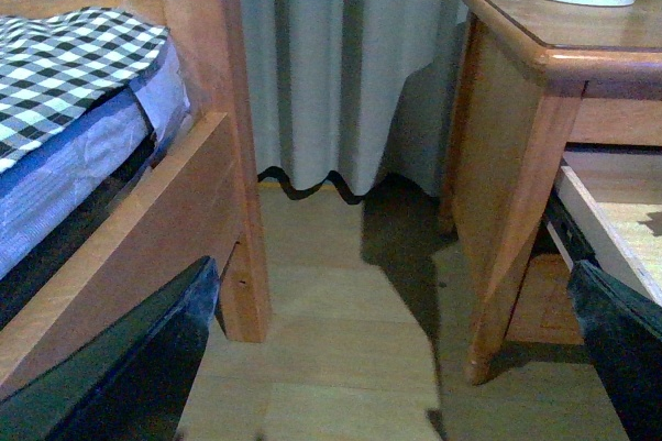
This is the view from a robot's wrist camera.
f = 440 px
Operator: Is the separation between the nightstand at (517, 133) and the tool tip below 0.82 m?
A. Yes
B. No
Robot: A
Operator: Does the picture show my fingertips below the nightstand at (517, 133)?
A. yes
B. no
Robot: A
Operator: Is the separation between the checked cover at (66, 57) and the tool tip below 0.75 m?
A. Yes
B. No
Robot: A
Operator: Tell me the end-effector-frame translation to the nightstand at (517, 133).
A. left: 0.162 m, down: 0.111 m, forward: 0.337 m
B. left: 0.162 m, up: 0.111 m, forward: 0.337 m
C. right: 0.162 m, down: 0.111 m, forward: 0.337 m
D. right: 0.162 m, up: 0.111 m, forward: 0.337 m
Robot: C
